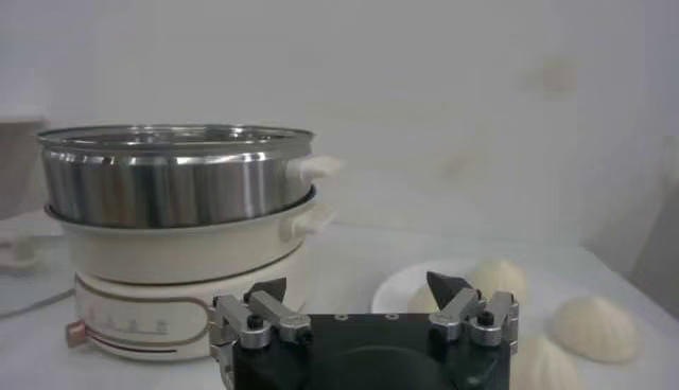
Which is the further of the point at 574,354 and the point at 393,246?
the point at 393,246

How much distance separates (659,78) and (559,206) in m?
0.264

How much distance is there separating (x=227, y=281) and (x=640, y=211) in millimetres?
741

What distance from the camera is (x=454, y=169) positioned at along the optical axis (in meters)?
0.694

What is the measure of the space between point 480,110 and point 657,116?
0.978 ft

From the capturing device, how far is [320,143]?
739 millimetres

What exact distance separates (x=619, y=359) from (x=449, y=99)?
47.9 centimetres

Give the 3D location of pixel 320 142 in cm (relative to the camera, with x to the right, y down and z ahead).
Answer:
(-4.5, -12.4, 73.8)

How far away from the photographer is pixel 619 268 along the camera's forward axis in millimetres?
681

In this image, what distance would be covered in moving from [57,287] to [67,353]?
0.158 meters

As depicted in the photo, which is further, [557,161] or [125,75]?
[125,75]

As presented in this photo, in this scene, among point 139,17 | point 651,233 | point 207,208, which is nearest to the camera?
point 207,208

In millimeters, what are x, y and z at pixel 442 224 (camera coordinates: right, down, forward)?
(209, 47, 723)

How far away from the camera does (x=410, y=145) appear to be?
2.298 ft

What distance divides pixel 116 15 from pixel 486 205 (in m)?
0.897

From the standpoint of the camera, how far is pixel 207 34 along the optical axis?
73.6 cm

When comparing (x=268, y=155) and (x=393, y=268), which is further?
(x=393, y=268)

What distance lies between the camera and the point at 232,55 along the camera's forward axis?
735mm

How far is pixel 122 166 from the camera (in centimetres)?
28.1

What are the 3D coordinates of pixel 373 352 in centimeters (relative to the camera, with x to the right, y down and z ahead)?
(1.3, 6.0, 14.0)

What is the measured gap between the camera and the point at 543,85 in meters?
0.631

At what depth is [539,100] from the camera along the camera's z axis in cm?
63.8

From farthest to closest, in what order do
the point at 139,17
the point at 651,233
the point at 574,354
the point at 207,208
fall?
the point at 139,17 → the point at 651,233 → the point at 574,354 → the point at 207,208
